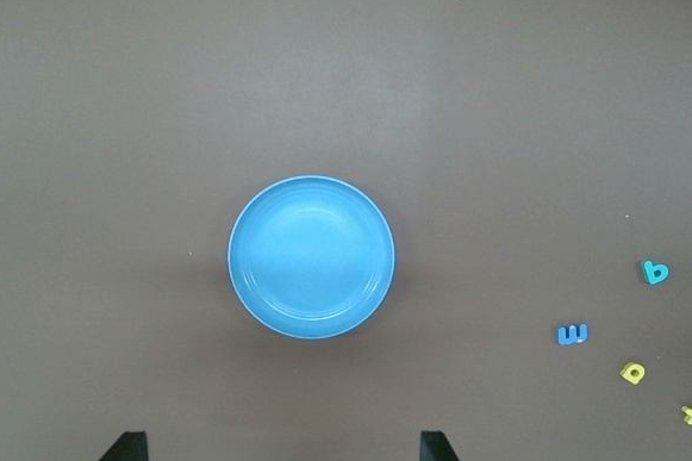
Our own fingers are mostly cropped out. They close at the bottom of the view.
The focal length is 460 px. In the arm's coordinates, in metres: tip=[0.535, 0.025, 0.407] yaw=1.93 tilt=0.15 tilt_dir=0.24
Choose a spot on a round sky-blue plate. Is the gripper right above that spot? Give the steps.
Round sky-blue plate: at (312, 250)
Spot straight below the gripper: (311, 240)
Gap right in the image ≈ 0.001 m
Gap up in the image ≈ -0.012 m
Image right, in the arm's axes = (cos(yaw), sin(yaw)) = (cos(1.93), sin(1.93)) = (-0.352, 0.936)
Image up, in the arm's axes = (-sin(yaw), cos(yaw)) = (-0.936, -0.352)
Move = gap right × image right + gap up × image up = 0.001 × (-0.352, 0.936) + (-0.012) × (-0.936, -0.352) = (0.011, 0.005) m
New position = tip + move = (0.535, 0.025) + (0.011, 0.005) = (0.546, 0.030) m
Distance to move = √(0.011² + 0.005²) = 0.012 m
Lined up (within 0.02 m)? 0.012 < 0.02, so yes
